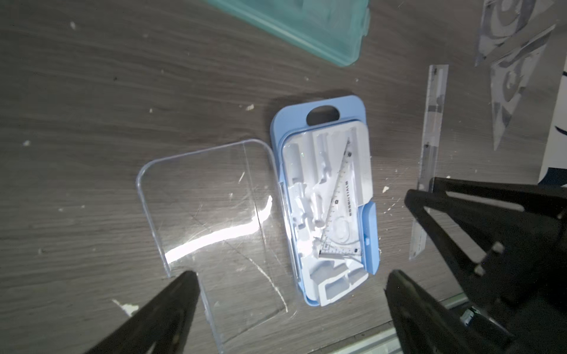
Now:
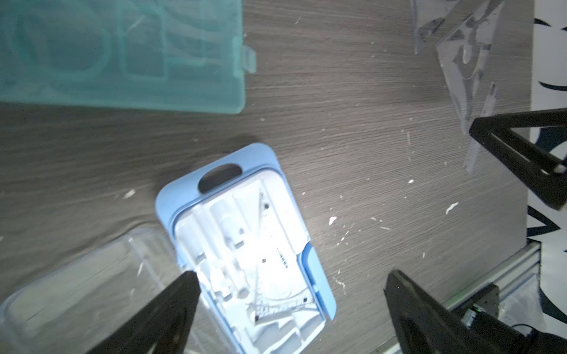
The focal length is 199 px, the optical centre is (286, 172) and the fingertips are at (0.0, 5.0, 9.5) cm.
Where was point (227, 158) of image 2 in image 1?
[331, 100]
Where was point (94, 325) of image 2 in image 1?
[196, 215]
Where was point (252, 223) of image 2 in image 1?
[336, 165]
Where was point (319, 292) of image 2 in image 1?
[370, 246]
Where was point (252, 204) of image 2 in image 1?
[340, 148]
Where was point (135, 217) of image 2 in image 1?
[249, 130]
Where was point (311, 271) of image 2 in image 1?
[368, 225]
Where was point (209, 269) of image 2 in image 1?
[298, 194]
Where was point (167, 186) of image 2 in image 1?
[285, 108]
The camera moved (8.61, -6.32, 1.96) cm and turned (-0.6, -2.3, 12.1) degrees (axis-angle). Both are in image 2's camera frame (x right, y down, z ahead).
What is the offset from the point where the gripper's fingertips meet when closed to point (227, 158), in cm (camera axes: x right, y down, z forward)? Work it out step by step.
Same point in image 1: (331, 100)
Lens distortion: small
Corrected for the turn = (331, 100) rotated by (0.6, 2.3, -12.1) degrees = (323, 88)
Disparity in x = 323 - 227 = 96 px
Pixels from centre = 323 - 286 = 37 px
Depth = (focal length · move right - pixels from centre · move ahead) / disparity = (199 · 8.61 - 37 · 1.96) / 96 = (1713.39 - 72.52) / 96 = 1640.87 / 96 = 17.1 cm
Right of the camera = (x - centre x) · depth / focal length = (227 - 286) · 17.1 / 199 = -5.1 cm
Down from the camera = (y - centre y) · depth / focal length = (158 - 172) · 17.1 / 199 = -1.2 cm
Offset = (right, down, depth) - fingertips = (-5.1, -1.2, 17.1) - (0.0, 5.0, 9.5) = (-5.1, -6.2, 7.6) cm
Is that point where the fingertips would close? no
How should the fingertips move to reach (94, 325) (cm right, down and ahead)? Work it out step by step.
Same point in image 1: (196, 215)
Lens distortion: small
Corrected for the turn = (196, 215) rotated by (0.6, 2.3, -12.1) degrees = (216, 229)
Disparity in x = 216 - 94 = 122 px
Pixels from centre = 216 - 286 = -70 px
Depth = (focal length · move right - pixels from centre · move ahead) / disparity = (199 · 8.61 - (-70) · 1.96) / 122 = (1713.39 - (-137.2)) / 122 = 1850.59 / 122 = 15.2 cm
Right of the camera ≈ -14.7 cm
Down from the camera ≈ 11.1 cm
Offset = (right, down, depth) - fingertips = (-14.7, 11.1, 15.2) - (0.0, 5.0, 9.5) = (-14.7, 6.1, 5.7) cm
Is that point where the fingertips would close? no
